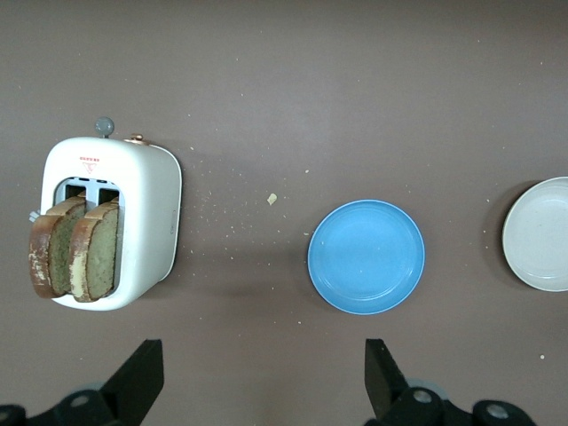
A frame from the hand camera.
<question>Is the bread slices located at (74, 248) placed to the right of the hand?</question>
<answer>No.</answer>
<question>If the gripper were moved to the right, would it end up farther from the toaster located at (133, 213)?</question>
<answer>Yes.</answer>
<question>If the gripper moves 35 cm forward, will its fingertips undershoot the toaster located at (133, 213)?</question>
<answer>No.</answer>
